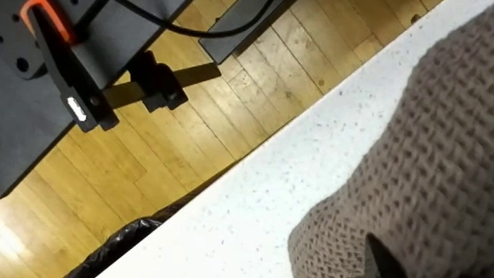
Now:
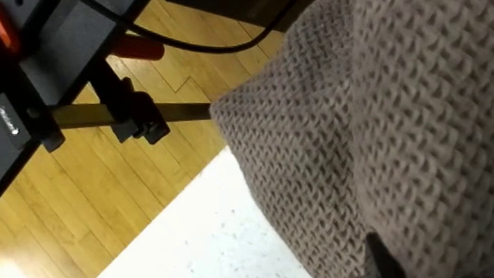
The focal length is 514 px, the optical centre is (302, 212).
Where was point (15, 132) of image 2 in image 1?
[83, 119]
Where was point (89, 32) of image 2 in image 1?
[135, 30]
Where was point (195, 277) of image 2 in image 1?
[234, 236]
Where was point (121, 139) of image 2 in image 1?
[150, 108]
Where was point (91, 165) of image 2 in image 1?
hidden
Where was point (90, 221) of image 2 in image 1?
hidden
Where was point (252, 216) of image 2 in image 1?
[282, 195]
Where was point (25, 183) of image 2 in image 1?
out of view
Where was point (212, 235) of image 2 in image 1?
[249, 207]
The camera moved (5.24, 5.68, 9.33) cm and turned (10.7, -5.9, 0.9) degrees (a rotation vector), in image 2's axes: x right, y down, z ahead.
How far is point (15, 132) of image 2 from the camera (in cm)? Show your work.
Same point in image 1: (83, 119)
Lens distortion: small
Without the rotation = (83, 119) rotated by (-10.7, 5.9, -0.9) degrees = (145, 221)
Disparity in x = 145 − 15 = 130 px
Pixels from centre = 145 − 302 = -157 px
Depth = (focal length × move right − pixels from centre × move ahead) / disparity = (514 × 5.24 − (-157) × 9.33) / 130 = (2693.36 − (-1464.81)) / 130 = 4158.17 / 130 = 32.0 cm
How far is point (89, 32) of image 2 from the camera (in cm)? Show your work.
Same point in image 1: (135, 30)
Lens distortion: small
Without the rotation = (135, 30) rotated by (-10.7, 5.9, -0.9) degrees = (196, 138)
Disparity in x = 196 − 89 = 107 px
Pixels from centre = 196 − 302 = -106 px
Depth = (focal length × move right − pixels from centre × move ahead) / disparity = (514 × 5.24 − (-106) × 9.33) / 107 = (2693.36 − (-988.98)) / 107 = 3682.34 / 107 = 34.4 cm
